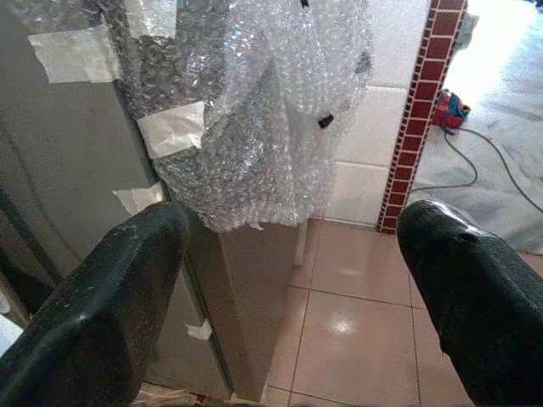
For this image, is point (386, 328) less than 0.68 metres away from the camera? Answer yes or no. No.
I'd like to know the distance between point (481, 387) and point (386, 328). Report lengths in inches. 35.4 inches.
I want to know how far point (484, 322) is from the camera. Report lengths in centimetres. 6.3 centimetres.
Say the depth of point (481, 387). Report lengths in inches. 2.6 inches.
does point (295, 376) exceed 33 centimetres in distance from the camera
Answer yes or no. Yes.
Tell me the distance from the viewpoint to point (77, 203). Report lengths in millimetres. 370 millimetres.
